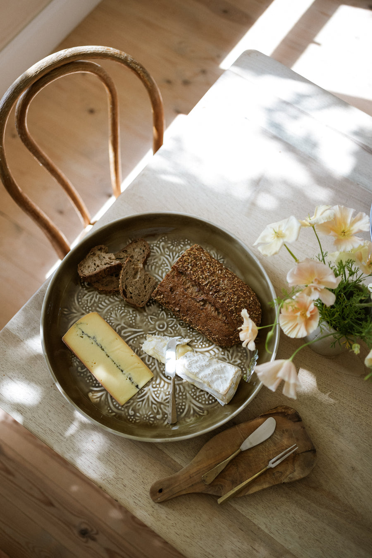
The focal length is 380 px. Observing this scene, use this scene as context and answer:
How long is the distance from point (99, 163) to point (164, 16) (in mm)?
1063

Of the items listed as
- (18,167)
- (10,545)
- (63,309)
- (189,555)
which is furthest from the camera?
(18,167)

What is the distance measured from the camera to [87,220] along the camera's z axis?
127 cm

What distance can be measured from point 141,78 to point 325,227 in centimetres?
73

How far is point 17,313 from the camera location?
857 millimetres

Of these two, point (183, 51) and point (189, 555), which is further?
point (183, 51)

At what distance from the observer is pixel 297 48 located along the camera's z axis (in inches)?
87.4

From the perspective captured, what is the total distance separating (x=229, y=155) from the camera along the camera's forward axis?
1.00 meters

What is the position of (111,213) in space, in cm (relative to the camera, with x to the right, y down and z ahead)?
(-19, -16, 95)

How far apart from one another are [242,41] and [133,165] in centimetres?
102

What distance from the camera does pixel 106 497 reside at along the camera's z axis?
4.73 feet

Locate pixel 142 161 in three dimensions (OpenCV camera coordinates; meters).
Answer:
(-0.23, -0.62, 2.01)

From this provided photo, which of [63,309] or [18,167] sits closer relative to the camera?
[63,309]

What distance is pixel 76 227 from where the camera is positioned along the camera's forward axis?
1.89 meters

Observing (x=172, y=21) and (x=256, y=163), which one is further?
(x=172, y=21)

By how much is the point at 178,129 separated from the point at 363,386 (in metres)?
0.78

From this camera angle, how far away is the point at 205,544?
72 cm

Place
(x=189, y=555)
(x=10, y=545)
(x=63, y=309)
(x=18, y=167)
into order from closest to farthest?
(x=189, y=555), (x=63, y=309), (x=10, y=545), (x=18, y=167)

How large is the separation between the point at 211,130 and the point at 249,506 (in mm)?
886

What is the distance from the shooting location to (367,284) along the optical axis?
0.85 metres

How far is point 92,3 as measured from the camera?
2252 mm

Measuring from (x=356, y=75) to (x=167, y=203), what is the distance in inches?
71.4

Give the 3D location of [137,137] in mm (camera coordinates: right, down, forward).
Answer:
(-259, -763, 2061)
